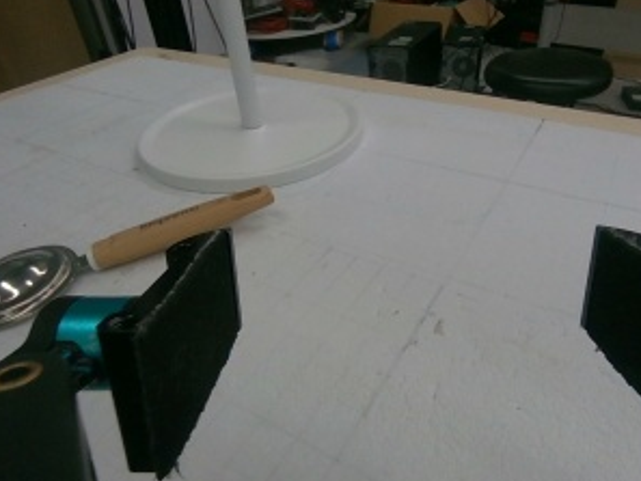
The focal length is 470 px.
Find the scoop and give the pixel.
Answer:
(11,283)

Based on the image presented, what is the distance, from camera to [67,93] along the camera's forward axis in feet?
1.985

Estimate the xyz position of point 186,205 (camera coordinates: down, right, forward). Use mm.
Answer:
(-26, -101, 367)

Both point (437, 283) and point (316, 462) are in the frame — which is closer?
point (316, 462)

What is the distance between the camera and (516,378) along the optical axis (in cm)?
21.5

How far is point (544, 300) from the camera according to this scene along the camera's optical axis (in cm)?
25.1

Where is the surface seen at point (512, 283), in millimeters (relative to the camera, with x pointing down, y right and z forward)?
(25, 112, 265)

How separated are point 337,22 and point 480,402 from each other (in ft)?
10.863

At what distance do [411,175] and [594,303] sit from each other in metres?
0.284

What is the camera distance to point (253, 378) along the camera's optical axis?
23.3 centimetres

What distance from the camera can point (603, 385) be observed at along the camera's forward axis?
0.206 meters

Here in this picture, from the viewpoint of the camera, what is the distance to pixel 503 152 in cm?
38.9

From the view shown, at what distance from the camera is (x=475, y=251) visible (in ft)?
0.955

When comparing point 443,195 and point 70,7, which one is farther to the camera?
point 70,7

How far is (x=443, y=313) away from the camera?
0.828ft

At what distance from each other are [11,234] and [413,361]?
30.6 cm

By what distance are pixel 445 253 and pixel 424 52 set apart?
166.8 centimetres
